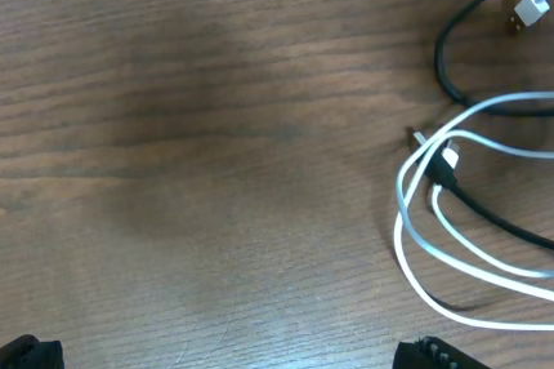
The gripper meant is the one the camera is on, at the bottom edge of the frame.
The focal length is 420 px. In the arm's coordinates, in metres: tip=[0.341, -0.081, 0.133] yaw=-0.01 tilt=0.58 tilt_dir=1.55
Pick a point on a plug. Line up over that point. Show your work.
Plug: at (531, 8)
Where the gripper would land: (225, 303)
Error right in the picture ≈ 0.179 m
Error up in the picture ≈ 0.171 m
Picture right, in the arm's axes = (cos(yaw), sin(yaw)) = (cos(-0.01), sin(-0.01)) = (1.000, -0.010)
Picture up, in the arm's axes = (-sin(yaw), cos(yaw)) = (0.010, 1.000)
Move = error right × picture right + error up × picture up = 0.179 × (1.000, -0.010) + 0.171 × (0.010, 1.000) = (0.181, 0.169) m
Target = tip + move = (0.341, -0.081) + (0.181, 0.169) = (0.522, 0.088) m
Length of the move = √(0.181² + 0.169²) = 0.248 m
Lined up already (within 0.02 m)? 0.248 ≥ 0.02, so no
